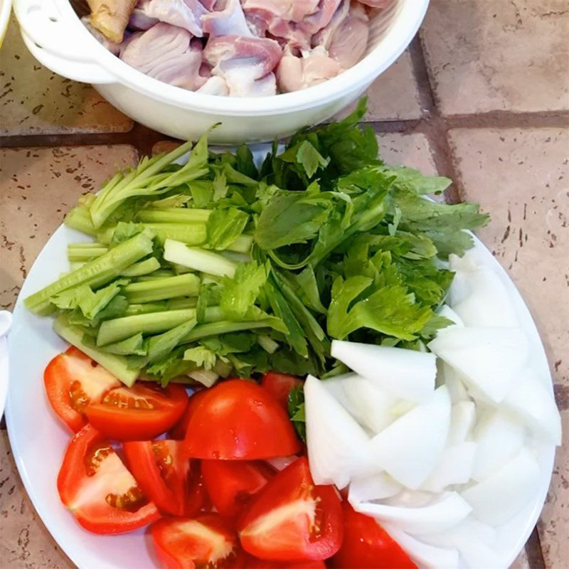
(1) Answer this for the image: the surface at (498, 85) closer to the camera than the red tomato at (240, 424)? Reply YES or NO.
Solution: NO
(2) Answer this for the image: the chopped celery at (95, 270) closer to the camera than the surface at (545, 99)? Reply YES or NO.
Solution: YES
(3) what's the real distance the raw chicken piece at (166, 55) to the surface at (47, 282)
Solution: ~6.2 in
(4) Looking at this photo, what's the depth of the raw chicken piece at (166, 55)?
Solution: ~26.9 in
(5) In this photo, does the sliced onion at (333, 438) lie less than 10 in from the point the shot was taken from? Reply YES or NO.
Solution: NO
